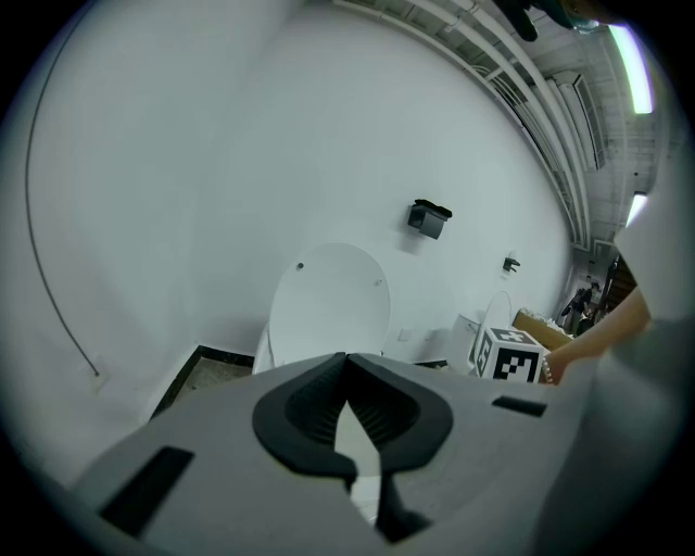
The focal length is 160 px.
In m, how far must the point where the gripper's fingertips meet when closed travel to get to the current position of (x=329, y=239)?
0.693

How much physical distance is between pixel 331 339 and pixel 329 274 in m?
0.202

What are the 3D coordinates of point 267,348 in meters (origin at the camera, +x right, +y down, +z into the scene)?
(-0.225, 0.209, 0.422)

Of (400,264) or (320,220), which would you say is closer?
(320,220)

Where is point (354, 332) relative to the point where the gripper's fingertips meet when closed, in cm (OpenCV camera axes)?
(1.8, 12.9, 39.2)

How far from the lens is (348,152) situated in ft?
2.192

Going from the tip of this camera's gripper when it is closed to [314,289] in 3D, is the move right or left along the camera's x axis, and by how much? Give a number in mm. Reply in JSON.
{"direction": "left", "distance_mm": 99}

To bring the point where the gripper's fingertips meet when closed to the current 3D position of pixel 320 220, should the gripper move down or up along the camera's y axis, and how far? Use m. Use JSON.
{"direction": "up", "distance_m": 0.305}

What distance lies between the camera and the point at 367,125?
64.4cm

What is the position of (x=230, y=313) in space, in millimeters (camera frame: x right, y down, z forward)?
(-598, 198, 736)

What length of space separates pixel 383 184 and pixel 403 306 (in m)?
0.697

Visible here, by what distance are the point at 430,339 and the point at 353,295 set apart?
0.937 metres

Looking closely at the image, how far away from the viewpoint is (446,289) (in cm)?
99.8

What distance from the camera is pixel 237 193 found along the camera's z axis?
24.07 inches

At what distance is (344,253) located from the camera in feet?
1.581

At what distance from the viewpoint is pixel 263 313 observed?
2.543 feet

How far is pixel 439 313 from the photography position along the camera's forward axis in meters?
1.037

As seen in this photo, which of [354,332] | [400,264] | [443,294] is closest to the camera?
[354,332]

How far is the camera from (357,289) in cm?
49.9

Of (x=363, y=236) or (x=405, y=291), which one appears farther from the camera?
(x=405, y=291)

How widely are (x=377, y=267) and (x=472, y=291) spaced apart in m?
1.048

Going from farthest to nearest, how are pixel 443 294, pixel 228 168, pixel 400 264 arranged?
pixel 443 294, pixel 400 264, pixel 228 168

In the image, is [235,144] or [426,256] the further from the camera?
[426,256]

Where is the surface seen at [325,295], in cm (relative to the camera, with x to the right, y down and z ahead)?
(-6.1, 6.0, 47.3)

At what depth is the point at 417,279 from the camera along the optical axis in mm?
923

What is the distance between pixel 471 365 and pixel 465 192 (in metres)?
1.049

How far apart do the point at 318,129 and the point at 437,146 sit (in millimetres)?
678
